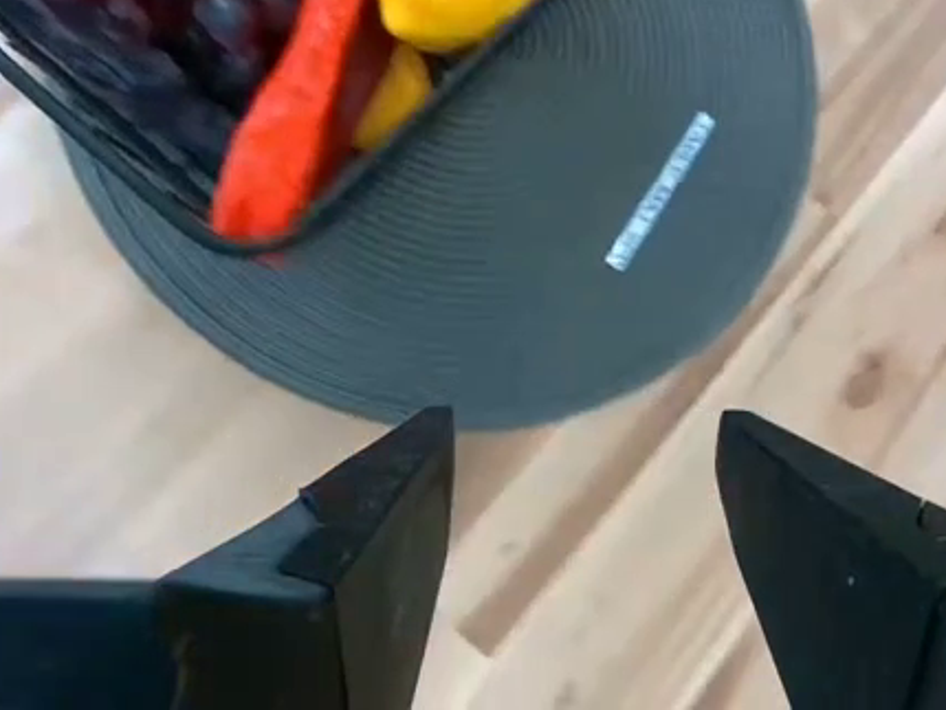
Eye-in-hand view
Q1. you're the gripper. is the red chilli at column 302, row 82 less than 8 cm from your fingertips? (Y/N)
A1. N.

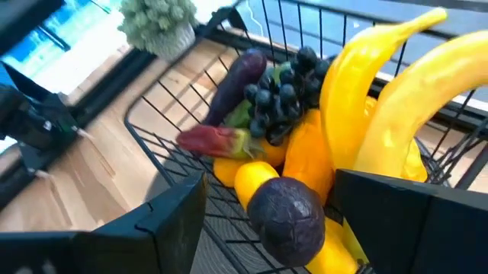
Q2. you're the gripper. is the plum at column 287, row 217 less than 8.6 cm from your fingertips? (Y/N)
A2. Y.

